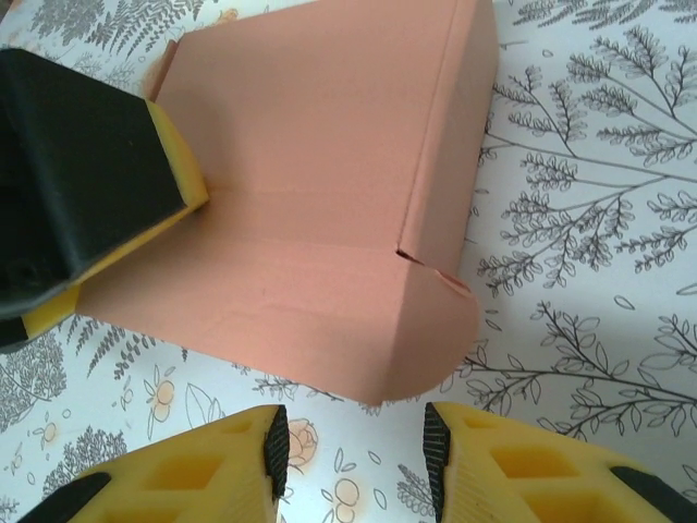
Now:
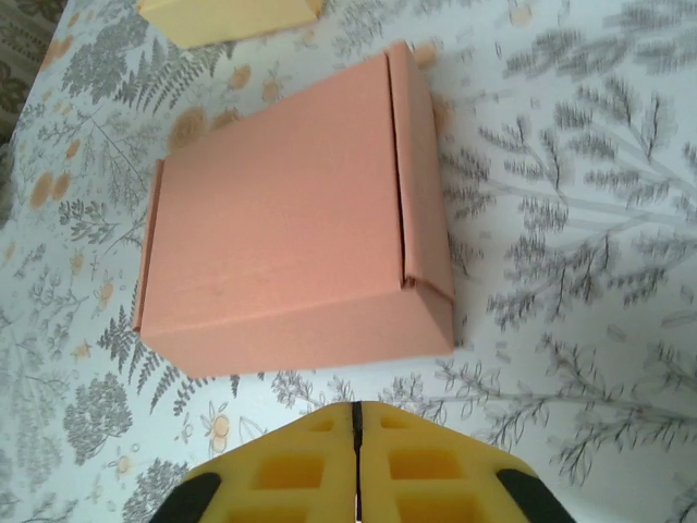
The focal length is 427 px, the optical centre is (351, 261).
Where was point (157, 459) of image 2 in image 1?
[89, 427]
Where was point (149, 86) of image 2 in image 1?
[126, 28]
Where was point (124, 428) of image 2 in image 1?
[56, 392]
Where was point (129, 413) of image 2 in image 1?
[63, 375]
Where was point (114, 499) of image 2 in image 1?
[35, 471]
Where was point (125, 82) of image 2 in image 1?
[101, 23]
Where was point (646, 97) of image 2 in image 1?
[672, 51]
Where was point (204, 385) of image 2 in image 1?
[151, 346]
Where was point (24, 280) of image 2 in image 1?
out of view
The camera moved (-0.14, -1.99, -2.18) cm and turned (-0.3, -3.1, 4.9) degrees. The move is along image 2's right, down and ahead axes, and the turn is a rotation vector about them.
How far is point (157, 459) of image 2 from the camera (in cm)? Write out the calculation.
In image 1: (89, 427)
Lens distortion: small
Without the rotation = (89, 427) rotated by (0.3, 3.1, -4.9) degrees = (135, 440)
Disparity in x = 135 − 157 = -22 px
Pixels from centre = 135 − 351 = -216 px
Depth = (focal length × move right − pixels from centre × move ahead) ÷ disparity = (427 × (-0.14) − (-216) × (-2.18)) ÷ (-22) = (-59.78 − 470.88) ÷ (-22) = -530.66 ÷ (-22) = 24.1 cm
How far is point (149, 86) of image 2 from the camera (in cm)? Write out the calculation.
In image 1: (126, 28)
Lens distortion: small
Without the rotation = (126, 28) rotated by (0.3, 3.1, -4.9) degrees = (136, 50)
Disparity in y = 50 − 86 = -36 px
Pixels from centre = 50 − 261 = -211 px
Depth = (focal length × move down − pixels from centre × move ahead) ÷ disparity = (427 × (-1.99) − (-211) × (-2.18)) ÷ (-36) = (-849.73 − 459.98) ÷ (-36) = -1309.71 ÷ (-36) = 36.4 cm
